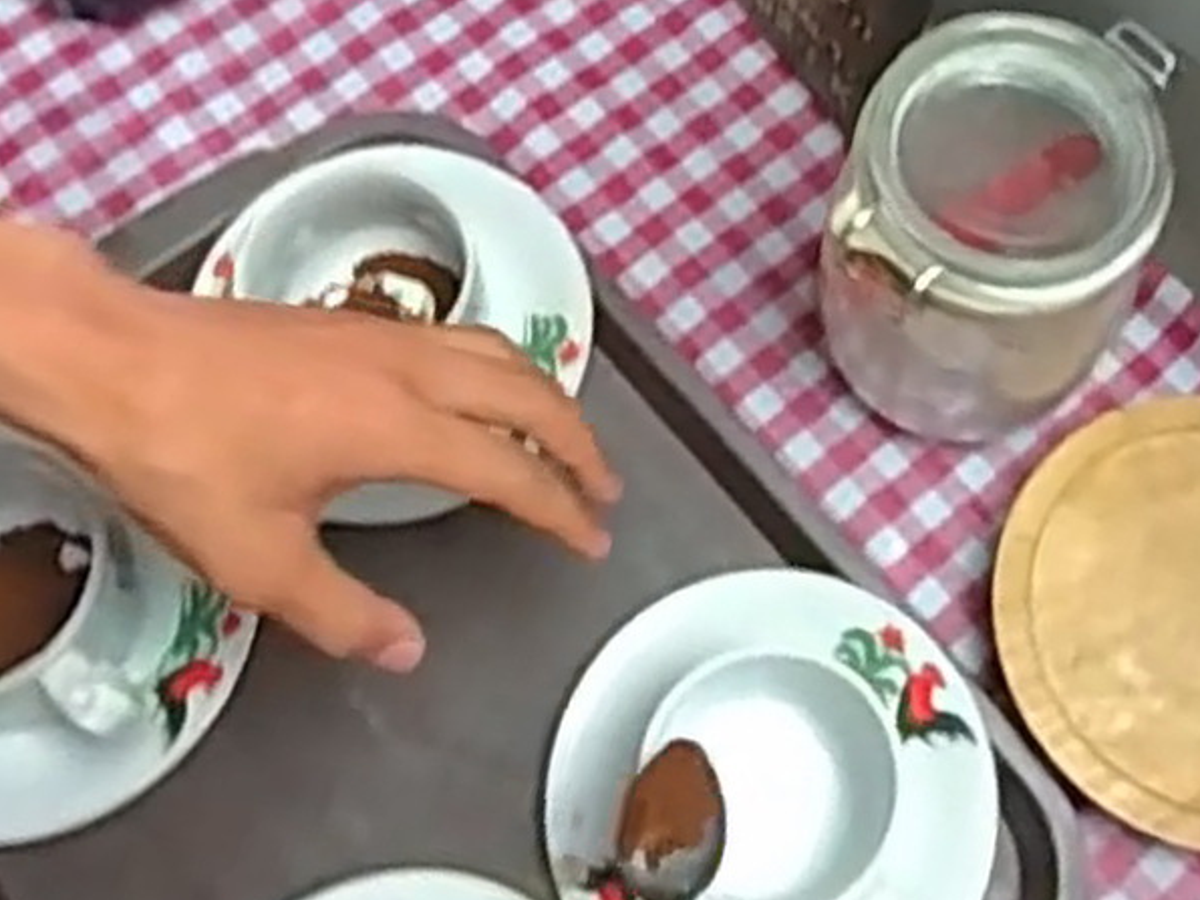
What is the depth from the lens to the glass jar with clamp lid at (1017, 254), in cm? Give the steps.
Edge pixels: (993, 11), (990, 440)
Real span parallel to the image plane ≈ 15.2 cm
Span in the image = √((993 − 990)² + (440 − 11)²) = 429 px
Focal length ≈ 1570 px
Depth = focal length × real span ÷ span in the image = 1570 × 15.2 ÷ 429 = 55.6 cm
